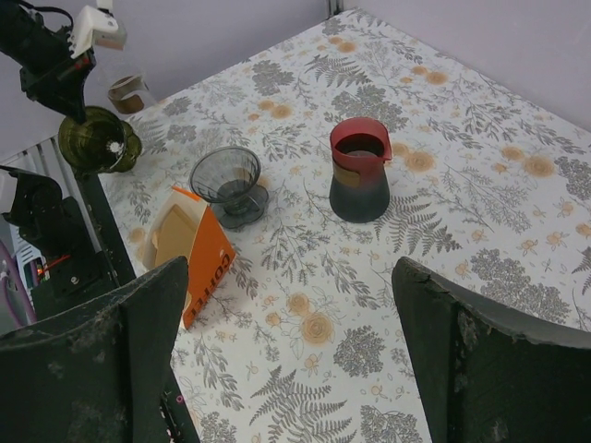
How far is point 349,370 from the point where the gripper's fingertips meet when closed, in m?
0.32

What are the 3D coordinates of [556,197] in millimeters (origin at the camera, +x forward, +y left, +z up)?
(507, -371, 35)

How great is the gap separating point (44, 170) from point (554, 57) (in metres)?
0.92

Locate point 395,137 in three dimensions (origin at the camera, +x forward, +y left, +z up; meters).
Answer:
(0.618, -0.174, 0.147)

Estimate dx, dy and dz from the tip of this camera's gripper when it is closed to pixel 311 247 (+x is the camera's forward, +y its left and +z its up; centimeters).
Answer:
(37.2, -2.8, -1.8)

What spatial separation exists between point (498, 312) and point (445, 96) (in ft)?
2.17

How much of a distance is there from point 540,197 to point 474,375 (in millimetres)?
531

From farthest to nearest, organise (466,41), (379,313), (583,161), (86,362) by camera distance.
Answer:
1. (466,41)
2. (583,161)
3. (379,313)
4. (86,362)

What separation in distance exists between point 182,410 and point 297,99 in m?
0.57

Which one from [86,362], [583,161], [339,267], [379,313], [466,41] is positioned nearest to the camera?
[86,362]

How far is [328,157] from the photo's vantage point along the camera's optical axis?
2.019ft

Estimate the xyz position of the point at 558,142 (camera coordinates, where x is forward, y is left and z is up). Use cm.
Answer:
(55.9, -41.3, 12.5)

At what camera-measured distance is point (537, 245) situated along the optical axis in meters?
0.47

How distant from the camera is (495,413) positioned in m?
0.07

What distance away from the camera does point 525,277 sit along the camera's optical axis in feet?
1.48

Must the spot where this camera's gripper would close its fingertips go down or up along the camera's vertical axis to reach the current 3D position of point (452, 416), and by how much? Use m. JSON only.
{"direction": "down", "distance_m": 0.034}

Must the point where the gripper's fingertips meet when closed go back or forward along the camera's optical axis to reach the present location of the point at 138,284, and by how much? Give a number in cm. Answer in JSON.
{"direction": "back", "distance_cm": 3.9}

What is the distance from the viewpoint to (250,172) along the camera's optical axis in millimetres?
543

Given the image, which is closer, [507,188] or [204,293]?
[204,293]

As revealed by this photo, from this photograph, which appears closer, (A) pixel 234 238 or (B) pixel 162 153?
(A) pixel 234 238

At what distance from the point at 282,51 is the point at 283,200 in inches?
17.00

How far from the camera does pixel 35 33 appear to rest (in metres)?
0.44

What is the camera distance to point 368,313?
456 millimetres

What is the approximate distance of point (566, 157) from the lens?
0.54 metres

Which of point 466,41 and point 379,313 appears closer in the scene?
point 379,313

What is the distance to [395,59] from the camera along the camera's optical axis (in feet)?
2.43

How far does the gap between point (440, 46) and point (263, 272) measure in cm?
58.9
